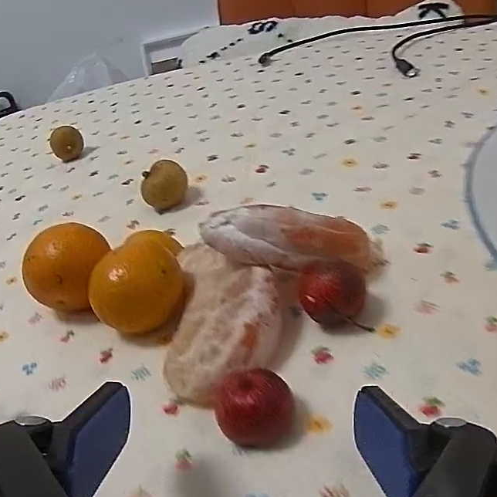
Compared with the red fruit at column 255, row 403, the small orange fruit at column 59, row 260 sits to the left in the photo.
Toward the red fruit at column 255, row 403, the small orange fruit at column 59, row 260 must move in the image in this vertical direction: down.
